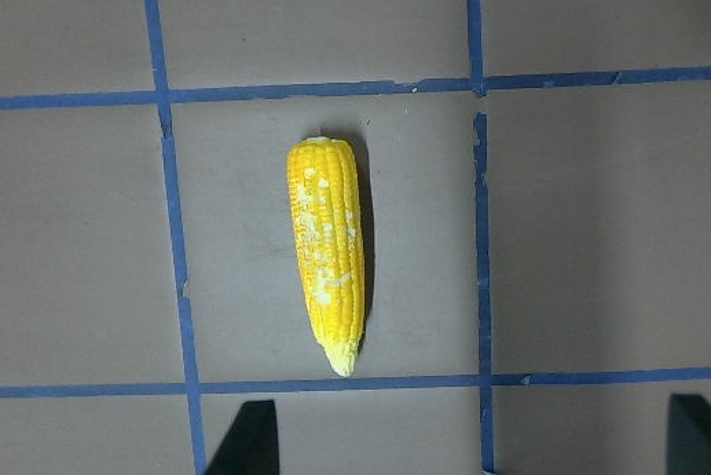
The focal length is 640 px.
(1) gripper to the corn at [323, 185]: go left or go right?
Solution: Hmm, left.
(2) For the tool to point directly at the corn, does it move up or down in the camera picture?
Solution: It has to go up to point at the corn.
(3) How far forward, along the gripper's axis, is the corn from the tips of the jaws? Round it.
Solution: Looks like 11 in.
